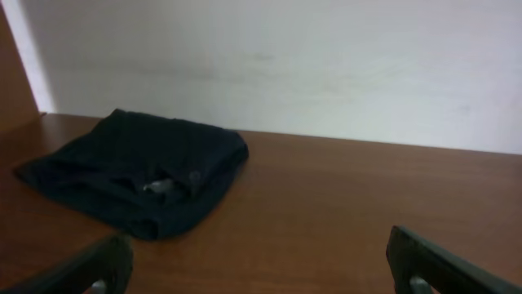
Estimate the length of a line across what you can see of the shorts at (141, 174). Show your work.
True size: about 29.3 cm
Edge pixels: (44, 155), (226, 192)
Apparent size = sqrt((226 - 44)^2 + (192 - 155)^2) = 186 px
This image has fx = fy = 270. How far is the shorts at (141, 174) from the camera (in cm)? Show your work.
Distance from the camera = focal length * true size / apparent size = 270 * 29.3 / 186 = 42.5 cm
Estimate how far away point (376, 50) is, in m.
0.53
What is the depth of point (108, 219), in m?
0.34
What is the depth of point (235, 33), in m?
0.54
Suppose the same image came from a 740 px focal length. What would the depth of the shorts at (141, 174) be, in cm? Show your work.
Distance from the camera = focal length * true size / apparent size = 740 * 29.3 / 186 = 116.6 cm
